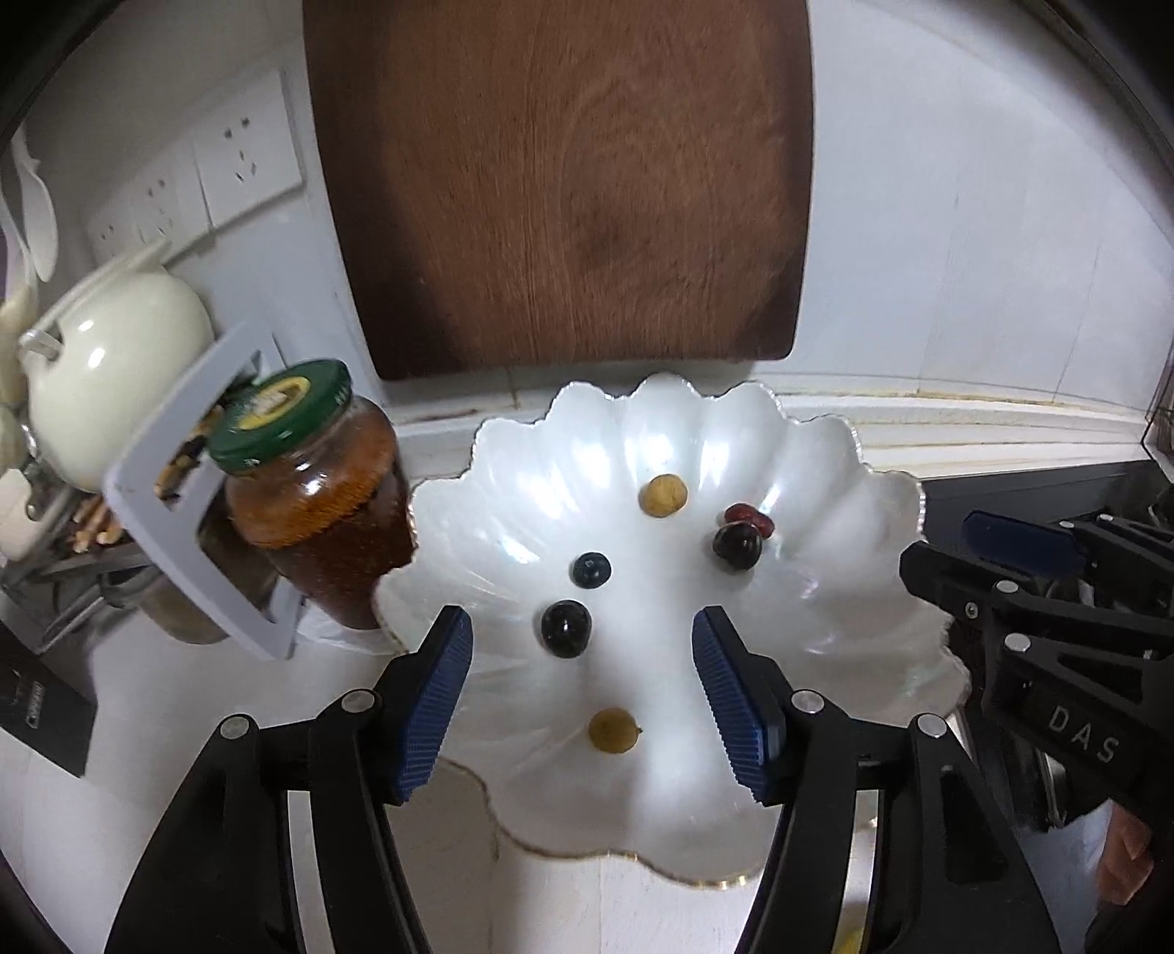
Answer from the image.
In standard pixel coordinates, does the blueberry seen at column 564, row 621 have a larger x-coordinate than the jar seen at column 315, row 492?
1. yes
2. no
1
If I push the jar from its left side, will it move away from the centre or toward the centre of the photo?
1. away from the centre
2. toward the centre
2
